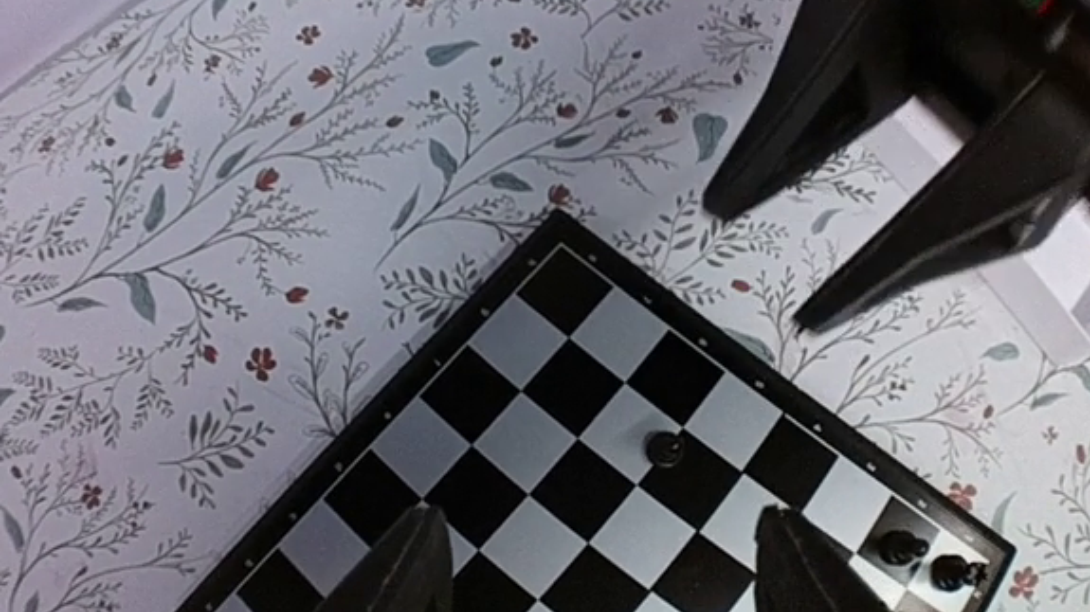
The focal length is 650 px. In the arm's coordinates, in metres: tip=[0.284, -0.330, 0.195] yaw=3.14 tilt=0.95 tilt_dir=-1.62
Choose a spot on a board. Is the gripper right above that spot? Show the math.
Board: pixel (603, 561)
Spot straight below the gripper: (580, 541)
Gap right in the picture ~ 0.009 m
Gap up in the picture ~ -0.009 m
Picture right, in the arm's axes = (cos(yaw), sin(yaw)) = (cos(3.14), sin(3.14)) = (-1.000, 0.002)
Picture up, in the arm's axes = (-sin(yaw), cos(yaw)) = (-0.002, -1.000)
Move = gap right * picture right + gap up * picture up = 0.009 * (-1.000, 0.002) + (-0.009) * (-0.002, -1.000) = (-0.009, 0.009) m
Goal = tip + move = (0.284, -0.330) + (-0.009, 0.009) = (0.275, -0.321) m
Length of the move = sqrt((-0.009)**2 + 0.009**2) = 0.013 m
Lined up (within 0.02 m)? 0.013 < 0.02, so yes
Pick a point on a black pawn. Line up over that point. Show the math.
Black pawn: pixel (899, 548)
Spot straight below the gripper: (580, 541)
Gap right in the picture ~ 0.137 m
Gap up in the picture ~ -0.014 m
Picture right, in the arm's axes = (cos(yaw), sin(yaw)) = (cos(3.14), sin(3.14)) = (-1.000, 0.002)
Picture up, in the arm's axes = (-sin(yaw), cos(yaw)) = (-0.002, -1.000)
Move = gap right * picture right + gap up * picture up = 0.137 * (-1.000, 0.002) + (-0.014) * (-0.002, -1.000) = (-0.137, 0.014) m
Goal = tip + move = (0.284, -0.330) + (-0.137, 0.014) = (0.147, -0.316) m
Length of the move = sqrt((-0.137)**2 + 0.014**2) = 0.138 m
Lined up before the move (within 0.02 m)? 0.138 >= 0.02, so no
